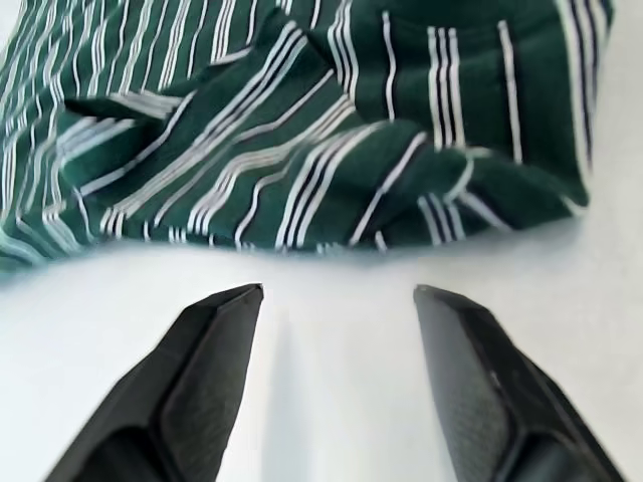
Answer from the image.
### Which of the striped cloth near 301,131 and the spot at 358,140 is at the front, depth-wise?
The spot at 358,140 is closest.

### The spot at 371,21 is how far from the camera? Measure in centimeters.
Depth: 11.7 cm.

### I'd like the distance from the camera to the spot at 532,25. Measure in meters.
About 0.094 m.

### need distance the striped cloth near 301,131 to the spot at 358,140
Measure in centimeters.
Best guess: 3.7 cm.

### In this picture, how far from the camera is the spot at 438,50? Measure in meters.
It's 0.110 m away.

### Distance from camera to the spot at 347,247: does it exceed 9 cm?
Yes

